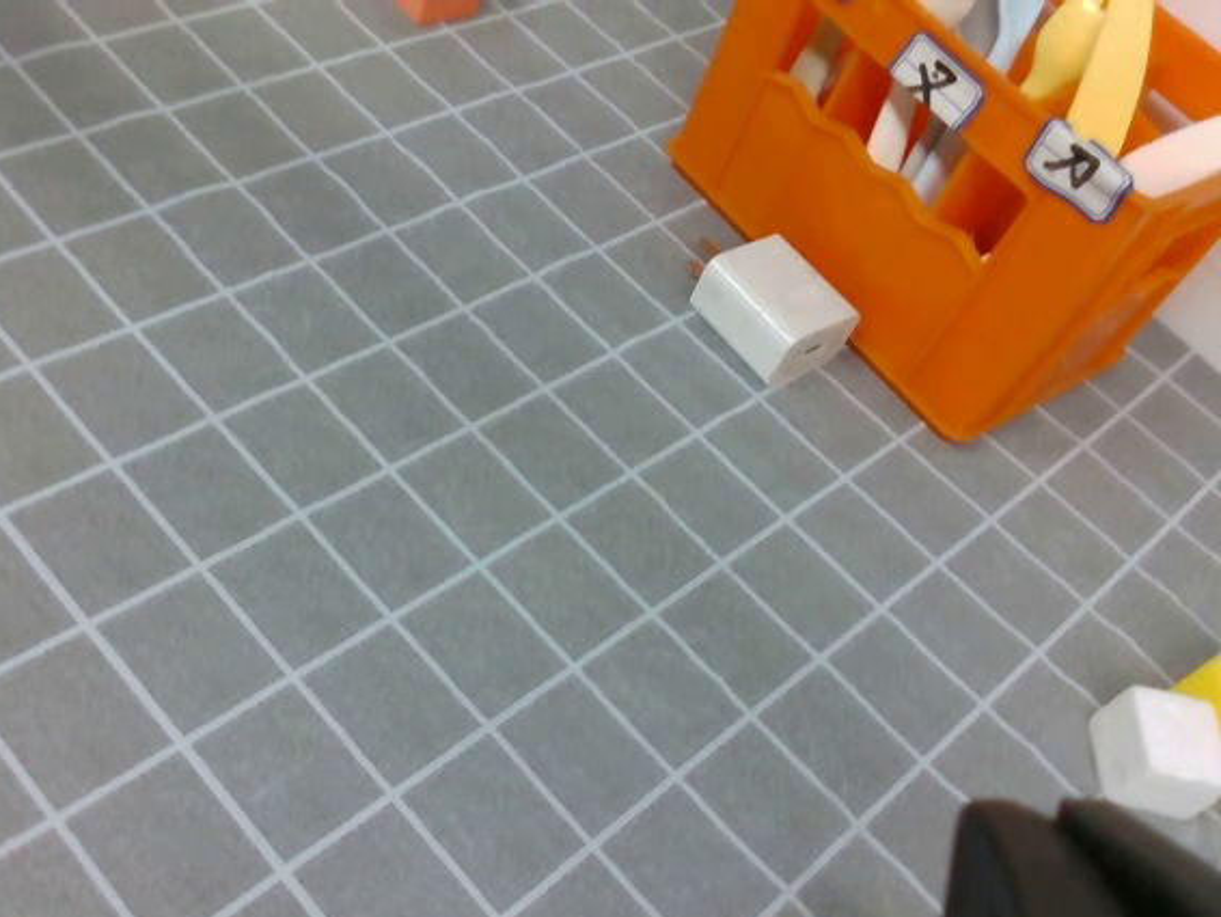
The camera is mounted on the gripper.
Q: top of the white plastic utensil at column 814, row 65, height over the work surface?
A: 84 millimetres
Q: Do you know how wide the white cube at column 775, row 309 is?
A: 63 millimetres
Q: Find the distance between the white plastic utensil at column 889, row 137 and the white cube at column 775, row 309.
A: 81 millimetres
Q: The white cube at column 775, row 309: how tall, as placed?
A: 25 millimetres
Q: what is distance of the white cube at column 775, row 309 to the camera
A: 516 millimetres
